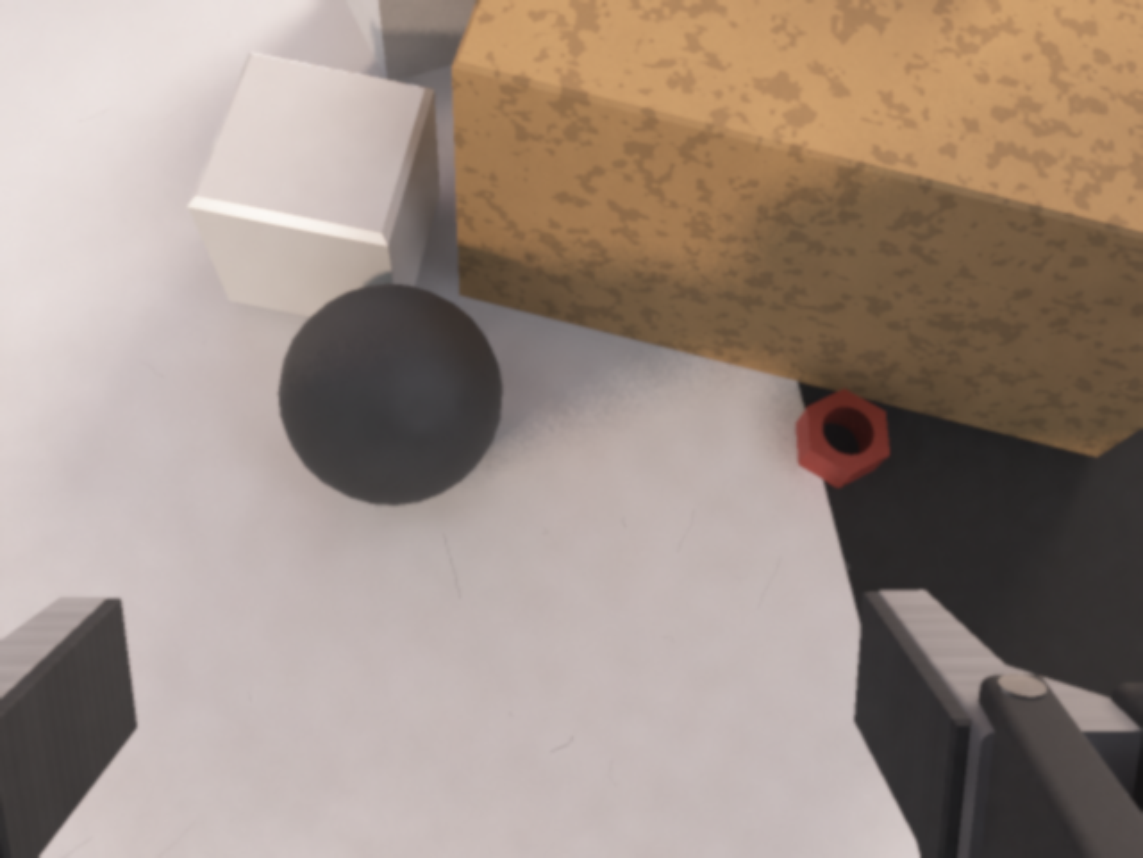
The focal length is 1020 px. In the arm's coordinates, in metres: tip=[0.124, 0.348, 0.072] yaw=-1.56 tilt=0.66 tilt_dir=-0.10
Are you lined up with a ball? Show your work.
Ball: at (390, 394)
Spot straight below the gripper: (490, 709)
Gap right in the picture ≈ -0.018 m
Gap up in the picture ≈ 0.044 m
Picture right, in the arm's axes = (cos(yaw), sin(yaw)) = (cos(-1.56), sin(-1.56)) = (0.011, -1.000)
Picture up, in the arm's axes = (-sin(yaw), cos(yaw)) = (1.000, 0.011)
Move = gap right × picture right + gap up × picture up = -0.018 × (0.011, -1.000) + 0.044 × (1.000, 0.011) = (0.044, 0.018) m
New position = tip + move = (0.124, 0.348) + (0.044, 0.018) = (0.168, 0.366) m
Distance to move = √(0.044² + 0.018²) = 0.048 m
Lined up (within 0.02 m)? 0.048 ≥ 0.02, so no
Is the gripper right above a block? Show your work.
Block: at (317, 185)
Spot straight below the gripper: (490, 709)
Gap right in the picture ≈ -0.033 m
Gap up in the picture ≈ 0.085 m
Picture right, in the arm's axes = (cos(yaw), sin(yaw)) = (cos(-1.56), sin(-1.56)) = (0.011, -1.000)
Picture up, in the arm's axes = (-sin(yaw), cos(yaw)) = (1.000, 0.011)
Move = gap right × picture right + gap up × picture up = -0.033 × (0.011, -1.000) + 0.085 × (1.000, 0.011) = (0.085, 0.034) m
New position = tip + move = (0.124, 0.348) + (0.085, 0.034) = (0.209, 0.382) m
Distance to move = √(0.085² + 0.034²) = 0.092 m
Lined up (within 0.02 m)? 0.092 ≥ 0.02, so no
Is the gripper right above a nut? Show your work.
Nut: at (850, 419)
Spot straight below the gripper: (490, 709)
Gap right in the picture ≈ 0.073 m
Gap up in the picture ≈ 0.056 m
Picture right, in the arm's axes = (cos(yaw), sin(yaw)) = (cos(-1.56), sin(-1.56)) = (0.011, -1.000)
Picture up, in the arm's axes = (-sin(yaw), cos(yaw)) = (1.000, 0.011)
Move = gap right × picture right + gap up × picture up = 0.073 × (0.011, -1.000) + 0.056 × (1.000, 0.011) = (0.057, -0.072) m
New position = tip + move = (0.124, 0.348) + (0.057, -0.072) = (0.181, 0.276) m
Distance to move = √(0.057² + (-0.072)²) = 0.092 m
Lined up (within 0.02 m)? 0.092 ≥ 0.02, so no
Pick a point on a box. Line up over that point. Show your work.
Box: at (824, 193)
Spot straight below the gripper: (490, 709)
Gap right in the picture ≈ 0.050 m
Gap up in the picture ≈ 0.069 m
Picture right, in the arm's axes = (cos(yaw), sin(yaw)) = (cos(-1.56), sin(-1.56)) = (0.011, -1.000)
Picture up, in the arm's axes = (-sin(yaw), cos(yaw)) = (1.000, 0.011)
Move = gap right × picture right + gap up × picture up = 0.050 × (0.011, -1.000) + 0.069 × (1.000, 0.011) = (0.070, -0.049) m
New position = tip + move = (0.124, 0.348) + (0.070, -0.049) = (0.194, 0.299) m
Distance to move = √(0.070² + (-0.049)²) = 0.085 m
Lined up before the move (within 0.02 m)? 0.085 ≥ 0.02, so no
